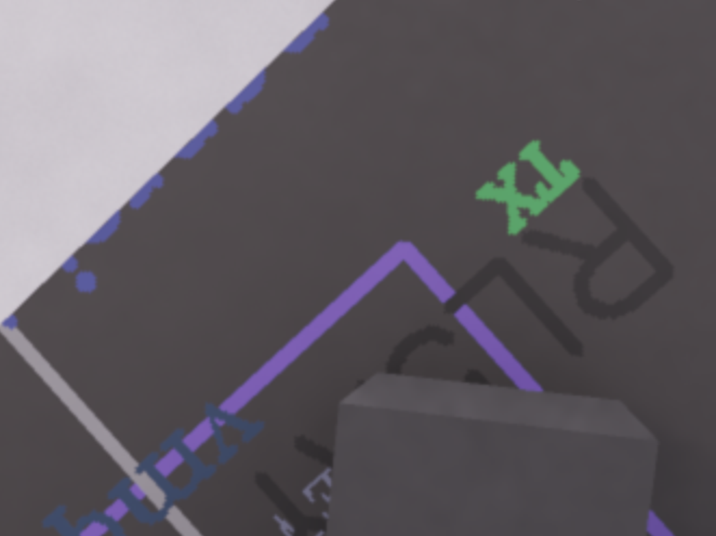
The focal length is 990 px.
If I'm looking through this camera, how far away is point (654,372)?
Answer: 198 millimeters
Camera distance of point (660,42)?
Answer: 199 millimeters
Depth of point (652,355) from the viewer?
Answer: 198 millimeters
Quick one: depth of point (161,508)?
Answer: 213 millimeters
